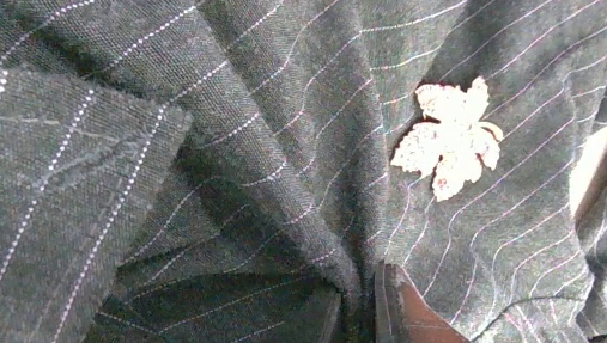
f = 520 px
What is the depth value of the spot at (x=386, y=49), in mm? 160 mm
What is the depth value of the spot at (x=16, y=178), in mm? 87 mm
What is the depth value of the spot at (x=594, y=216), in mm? 249 mm
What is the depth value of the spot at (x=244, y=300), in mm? 125 mm
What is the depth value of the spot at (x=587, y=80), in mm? 198 mm
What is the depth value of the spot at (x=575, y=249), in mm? 207 mm
